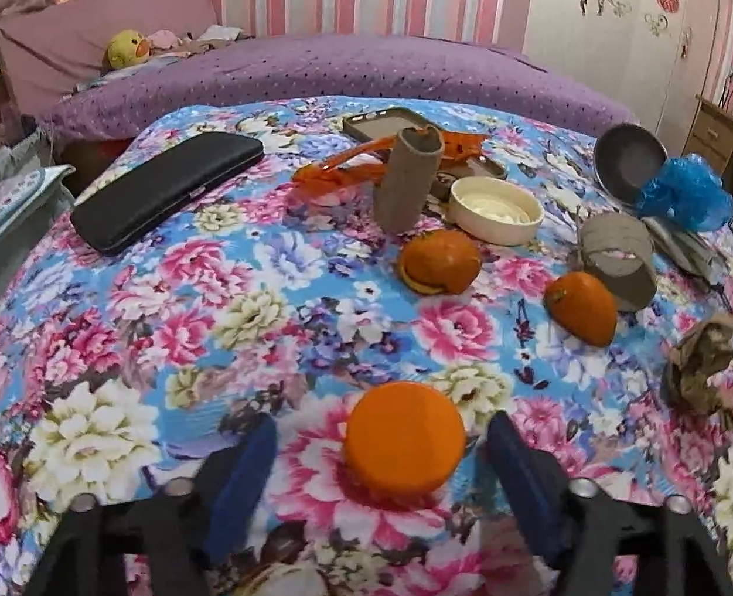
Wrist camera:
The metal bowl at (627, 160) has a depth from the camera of 25.9 centimetres.
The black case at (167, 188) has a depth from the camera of 21.6 centimetres.
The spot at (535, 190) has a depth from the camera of 25.8 centimetres.
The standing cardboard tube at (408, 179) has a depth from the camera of 18.3 centimetres.
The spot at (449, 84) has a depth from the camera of 79.7 centimetres.
